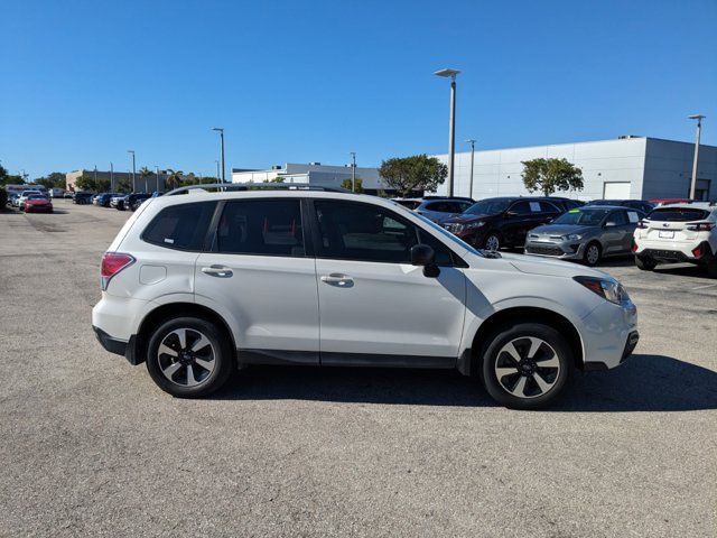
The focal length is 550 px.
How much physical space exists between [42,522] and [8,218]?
3804 cm

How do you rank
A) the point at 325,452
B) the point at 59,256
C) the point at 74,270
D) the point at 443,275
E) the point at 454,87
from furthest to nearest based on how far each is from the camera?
the point at 454,87
the point at 59,256
the point at 74,270
the point at 443,275
the point at 325,452

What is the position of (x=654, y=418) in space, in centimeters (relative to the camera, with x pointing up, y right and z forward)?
(-116, 230, 427)

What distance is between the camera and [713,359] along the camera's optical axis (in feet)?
19.2

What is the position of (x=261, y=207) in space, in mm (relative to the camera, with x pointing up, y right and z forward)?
(507, -805, 4574)

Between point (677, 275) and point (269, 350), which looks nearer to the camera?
point (269, 350)

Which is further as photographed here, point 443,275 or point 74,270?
point 74,270

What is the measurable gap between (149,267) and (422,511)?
2844 mm

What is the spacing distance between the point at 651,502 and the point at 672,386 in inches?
89.1

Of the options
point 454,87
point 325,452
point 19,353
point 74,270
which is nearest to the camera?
point 325,452

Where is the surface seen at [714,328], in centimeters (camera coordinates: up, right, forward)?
(-79, 468, 724)

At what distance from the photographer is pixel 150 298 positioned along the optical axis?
14.5 feet

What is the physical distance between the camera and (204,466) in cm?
344

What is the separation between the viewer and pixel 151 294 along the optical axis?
14.5ft

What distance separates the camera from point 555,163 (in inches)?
2105

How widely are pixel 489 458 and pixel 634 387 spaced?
214 centimetres

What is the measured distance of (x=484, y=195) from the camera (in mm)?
69062

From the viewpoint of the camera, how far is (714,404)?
15.0 feet

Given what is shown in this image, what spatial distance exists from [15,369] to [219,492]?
128 inches

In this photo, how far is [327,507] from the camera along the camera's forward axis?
9.90 ft

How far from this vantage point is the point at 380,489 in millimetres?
3197

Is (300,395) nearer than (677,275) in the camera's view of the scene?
Yes

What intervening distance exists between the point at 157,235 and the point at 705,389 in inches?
196
